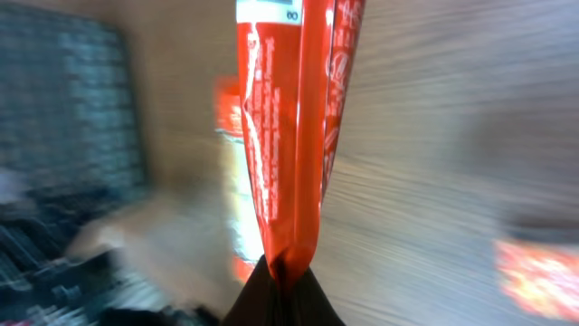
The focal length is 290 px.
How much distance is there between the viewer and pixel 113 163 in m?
0.522

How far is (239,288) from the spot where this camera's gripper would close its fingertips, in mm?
446

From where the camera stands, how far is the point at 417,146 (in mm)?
263

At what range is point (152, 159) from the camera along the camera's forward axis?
22.72 inches

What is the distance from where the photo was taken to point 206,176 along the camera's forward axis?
0.476m

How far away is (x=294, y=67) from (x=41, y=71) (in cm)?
51.0

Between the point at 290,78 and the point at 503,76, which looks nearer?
the point at 290,78

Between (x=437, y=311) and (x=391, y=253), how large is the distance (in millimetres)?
69

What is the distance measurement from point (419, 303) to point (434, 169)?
0.472 feet

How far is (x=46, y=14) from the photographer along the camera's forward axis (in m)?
0.418

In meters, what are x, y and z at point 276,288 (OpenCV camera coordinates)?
(-0.003, 0.032, 0.075)

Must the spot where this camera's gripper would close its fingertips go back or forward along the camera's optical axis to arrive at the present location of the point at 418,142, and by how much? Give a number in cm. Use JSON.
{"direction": "forward", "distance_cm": 16.7}

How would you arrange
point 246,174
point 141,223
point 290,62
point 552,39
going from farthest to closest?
point 141,223 → point 246,174 → point 552,39 → point 290,62

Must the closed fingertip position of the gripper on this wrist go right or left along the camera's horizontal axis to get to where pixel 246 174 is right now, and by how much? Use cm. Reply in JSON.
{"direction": "left", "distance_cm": 5.0}

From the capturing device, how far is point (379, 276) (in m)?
0.320

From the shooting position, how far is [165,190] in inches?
22.63

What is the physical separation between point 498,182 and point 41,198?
57.5cm

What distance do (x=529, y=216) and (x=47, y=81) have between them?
595 mm

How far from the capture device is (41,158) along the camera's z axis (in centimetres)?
42.8

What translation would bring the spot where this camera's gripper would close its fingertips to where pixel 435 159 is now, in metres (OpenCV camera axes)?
(0.130, -0.037, 0.161)

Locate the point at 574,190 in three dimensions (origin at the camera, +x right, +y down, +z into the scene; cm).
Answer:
(20.2, 2.0, 20.5)

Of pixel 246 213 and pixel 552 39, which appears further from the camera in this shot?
pixel 246 213

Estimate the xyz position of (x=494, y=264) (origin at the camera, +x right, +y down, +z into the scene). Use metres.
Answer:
(0.177, 0.088, 0.247)

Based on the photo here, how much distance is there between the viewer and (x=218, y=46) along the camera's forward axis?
0.390 metres

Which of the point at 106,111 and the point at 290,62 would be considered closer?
the point at 290,62

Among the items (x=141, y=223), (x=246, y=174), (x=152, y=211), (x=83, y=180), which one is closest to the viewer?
(x=246, y=174)

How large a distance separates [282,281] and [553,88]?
23.5cm
